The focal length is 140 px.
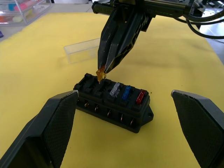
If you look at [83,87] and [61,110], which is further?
[83,87]

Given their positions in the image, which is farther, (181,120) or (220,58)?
(220,58)

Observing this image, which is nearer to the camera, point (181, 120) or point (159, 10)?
point (181, 120)

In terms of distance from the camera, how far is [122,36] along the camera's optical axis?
13.4 cm

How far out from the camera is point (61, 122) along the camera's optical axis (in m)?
0.072

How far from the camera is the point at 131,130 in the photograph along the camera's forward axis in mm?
157

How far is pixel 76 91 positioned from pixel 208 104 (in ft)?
0.268

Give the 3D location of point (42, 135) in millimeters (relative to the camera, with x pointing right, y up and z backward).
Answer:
(-28, -22, -56)

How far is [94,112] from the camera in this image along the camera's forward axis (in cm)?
17.3

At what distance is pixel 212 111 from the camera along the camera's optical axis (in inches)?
2.59

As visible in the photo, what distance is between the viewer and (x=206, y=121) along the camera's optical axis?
0.215 ft

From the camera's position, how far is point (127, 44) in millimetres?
135

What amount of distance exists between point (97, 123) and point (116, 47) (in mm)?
97

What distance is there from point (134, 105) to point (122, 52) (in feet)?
0.189

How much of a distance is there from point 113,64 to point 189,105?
0.083 m

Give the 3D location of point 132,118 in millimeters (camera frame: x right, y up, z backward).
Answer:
(23, -40, -151)

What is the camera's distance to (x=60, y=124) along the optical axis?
2.81 inches
